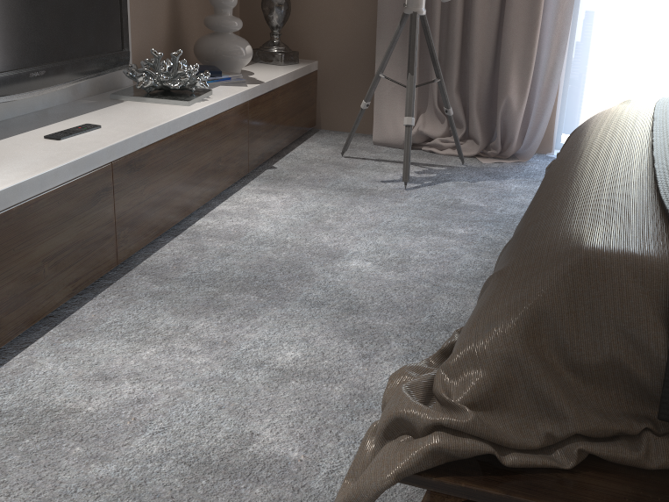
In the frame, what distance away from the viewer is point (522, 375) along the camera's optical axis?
1125 millimetres

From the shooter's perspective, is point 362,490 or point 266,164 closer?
point 362,490

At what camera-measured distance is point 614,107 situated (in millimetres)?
2510

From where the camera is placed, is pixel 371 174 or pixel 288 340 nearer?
pixel 288 340

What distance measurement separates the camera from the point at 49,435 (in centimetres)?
165

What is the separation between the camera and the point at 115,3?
276 centimetres

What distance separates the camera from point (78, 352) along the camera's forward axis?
197 cm

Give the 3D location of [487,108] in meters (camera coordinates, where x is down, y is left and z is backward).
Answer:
(-0.77, -0.82, -4.05)

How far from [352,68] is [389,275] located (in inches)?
85.5

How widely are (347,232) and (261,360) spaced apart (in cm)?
99

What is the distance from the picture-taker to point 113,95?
9.64 ft

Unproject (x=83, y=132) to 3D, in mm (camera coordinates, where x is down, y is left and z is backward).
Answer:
(-351, 731, -2425)

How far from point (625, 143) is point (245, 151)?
1962 mm

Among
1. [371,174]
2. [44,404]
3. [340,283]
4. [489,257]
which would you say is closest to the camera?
[44,404]

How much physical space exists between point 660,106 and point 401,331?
103cm

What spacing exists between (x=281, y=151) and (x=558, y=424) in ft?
9.85

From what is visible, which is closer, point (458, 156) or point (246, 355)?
point (246, 355)

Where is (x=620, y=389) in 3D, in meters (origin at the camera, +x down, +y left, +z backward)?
(0.21, -0.43, -1.13)

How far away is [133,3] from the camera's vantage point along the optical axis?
3266mm

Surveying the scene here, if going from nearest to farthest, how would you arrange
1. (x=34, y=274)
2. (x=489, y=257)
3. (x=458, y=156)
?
(x=34, y=274) → (x=489, y=257) → (x=458, y=156)

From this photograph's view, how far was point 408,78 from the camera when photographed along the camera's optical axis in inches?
135

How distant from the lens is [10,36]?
7.43 feet

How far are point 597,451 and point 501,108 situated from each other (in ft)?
9.98
